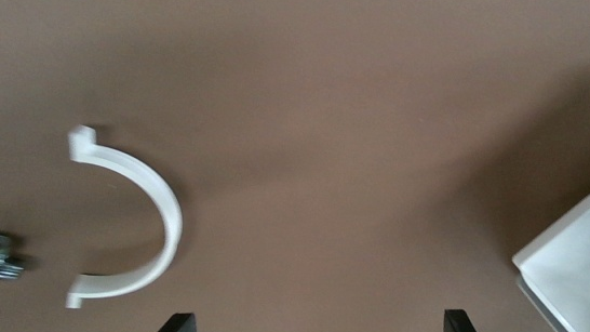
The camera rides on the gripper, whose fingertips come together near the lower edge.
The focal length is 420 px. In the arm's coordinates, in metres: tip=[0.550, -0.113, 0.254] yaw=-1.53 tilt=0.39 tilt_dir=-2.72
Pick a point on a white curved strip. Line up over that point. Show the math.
White curved strip: at (90, 287)
Going straight down, the gripper lands at: (294, 110)
Gap right in the image ≈ -0.223 m
Gap up in the image ≈ -0.168 m
Image right, in the arm's axes = (cos(yaw), sin(yaw)) = (cos(-1.53), sin(-1.53)) = (0.041, -0.999)
Image up, in the arm's axes = (-sin(yaw), cos(yaw)) = (0.999, 0.041)
Move = gap right × image right + gap up × image up = -0.223 × (0.041, -0.999) + (-0.168) × (0.999, 0.041) = (-0.177, 0.216) m
Goal = tip + move = (0.550, -0.113) + (-0.177, 0.216) = (0.373, 0.103) m
Length of the move = √((-0.177)² + 0.216²) = 0.279 m
Lined up before moving (within 0.02 m)? 0.279 ≥ 0.02, so no
